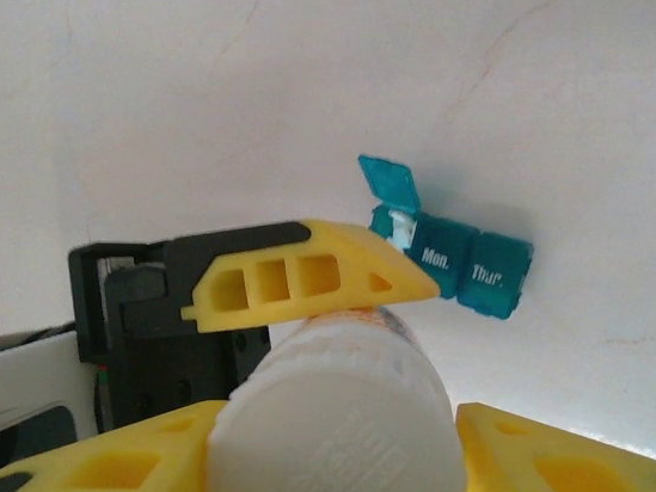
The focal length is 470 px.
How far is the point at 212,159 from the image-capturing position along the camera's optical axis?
0.347 meters

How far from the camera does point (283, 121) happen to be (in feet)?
1.019

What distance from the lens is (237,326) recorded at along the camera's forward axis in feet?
0.397

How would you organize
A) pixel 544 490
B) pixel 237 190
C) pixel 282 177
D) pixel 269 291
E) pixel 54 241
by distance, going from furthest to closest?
pixel 54 241
pixel 237 190
pixel 282 177
pixel 269 291
pixel 544 490

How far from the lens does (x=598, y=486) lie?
0.068 meters

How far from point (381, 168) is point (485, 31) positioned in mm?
93

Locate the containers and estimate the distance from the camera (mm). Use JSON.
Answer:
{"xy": [466, 264], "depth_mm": 235}

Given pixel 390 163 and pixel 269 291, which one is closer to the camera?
pixel 269 291

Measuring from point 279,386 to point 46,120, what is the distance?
0.484m

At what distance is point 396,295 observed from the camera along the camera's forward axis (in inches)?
4.65

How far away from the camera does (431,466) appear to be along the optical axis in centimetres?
7.1

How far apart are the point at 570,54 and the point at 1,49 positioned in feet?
1.721

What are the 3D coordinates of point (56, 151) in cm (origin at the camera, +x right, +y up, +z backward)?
(-25.8, 9.0, -45.1)

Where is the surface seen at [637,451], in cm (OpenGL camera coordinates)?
(15.2, -10.1, -22.3)

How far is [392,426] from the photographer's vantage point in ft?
0.234

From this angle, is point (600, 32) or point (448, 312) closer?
point (600, 32)

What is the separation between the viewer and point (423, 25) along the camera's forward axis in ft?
0.838

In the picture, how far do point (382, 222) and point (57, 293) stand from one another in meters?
0.383
